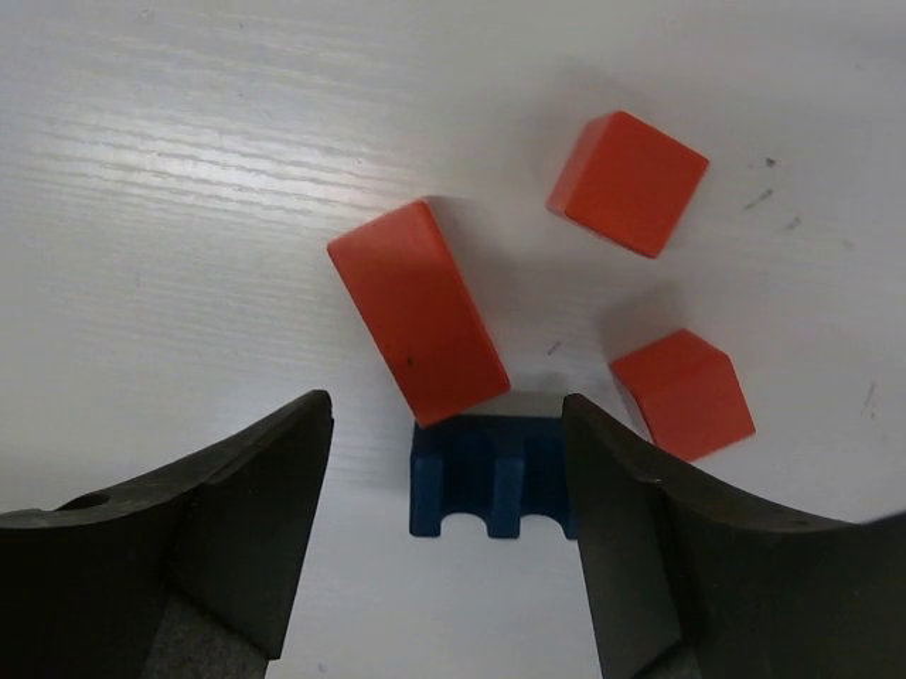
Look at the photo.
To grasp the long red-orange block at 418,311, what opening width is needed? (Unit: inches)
Roughly 1.1 in.
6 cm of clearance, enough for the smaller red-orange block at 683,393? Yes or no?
Yes.
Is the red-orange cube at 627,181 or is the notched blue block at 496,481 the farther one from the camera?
The notched blue block.
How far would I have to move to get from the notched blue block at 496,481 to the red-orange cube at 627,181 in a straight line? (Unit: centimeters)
Roughly 9.4 cm.
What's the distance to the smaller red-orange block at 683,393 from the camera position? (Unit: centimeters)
Roughly 16.3 cm.
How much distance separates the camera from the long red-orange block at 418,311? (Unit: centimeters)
Roughly 15.3 cm.
